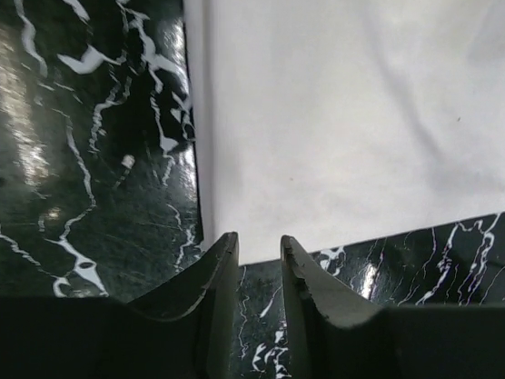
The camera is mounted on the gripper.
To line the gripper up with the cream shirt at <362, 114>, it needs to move 5.9 centimetres to the right.
